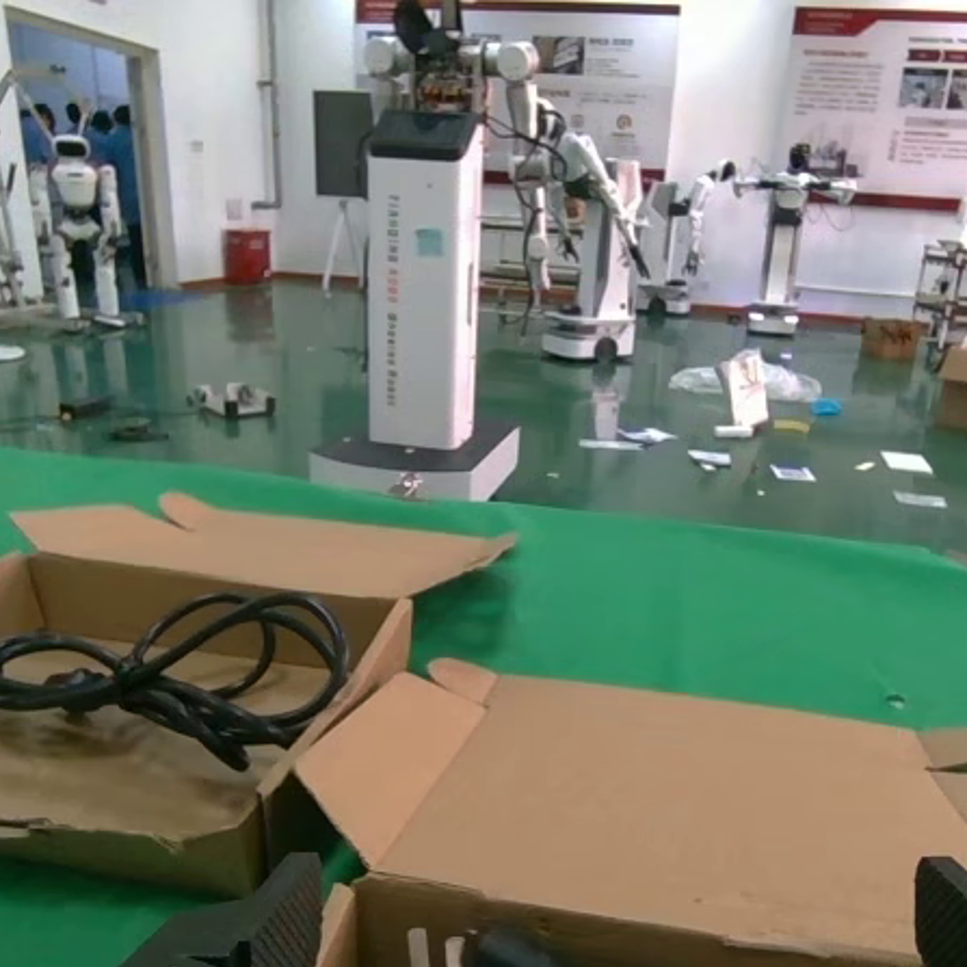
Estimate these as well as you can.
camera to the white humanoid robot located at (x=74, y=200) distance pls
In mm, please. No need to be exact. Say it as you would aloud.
Five thousand two hundred sixty-five millimetres
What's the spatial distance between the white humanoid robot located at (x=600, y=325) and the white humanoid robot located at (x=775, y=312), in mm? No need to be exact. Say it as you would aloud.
One thousand five hundred fifty-two millimetres
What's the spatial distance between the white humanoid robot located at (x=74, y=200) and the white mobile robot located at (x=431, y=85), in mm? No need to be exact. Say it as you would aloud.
Three thousand eight hundred sixty-four millimetres
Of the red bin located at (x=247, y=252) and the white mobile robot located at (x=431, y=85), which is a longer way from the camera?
The red bin
